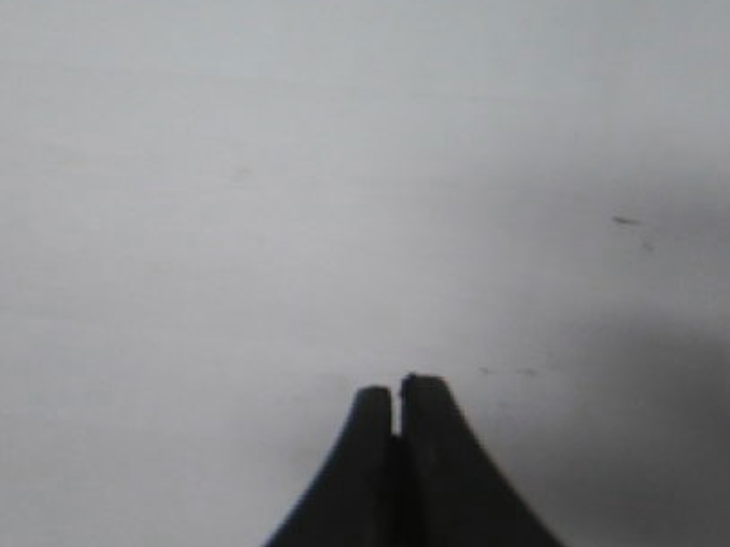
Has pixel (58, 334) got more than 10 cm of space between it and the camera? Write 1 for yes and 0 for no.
1
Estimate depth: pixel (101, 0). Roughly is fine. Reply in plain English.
The depth is 25 cm.
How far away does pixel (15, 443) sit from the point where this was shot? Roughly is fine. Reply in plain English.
The camera is 27 cm from pixel (15, 443).
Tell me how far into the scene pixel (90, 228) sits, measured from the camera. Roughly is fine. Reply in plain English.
Approximately 26 cm.
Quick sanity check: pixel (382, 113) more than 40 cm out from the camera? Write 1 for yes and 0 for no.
0
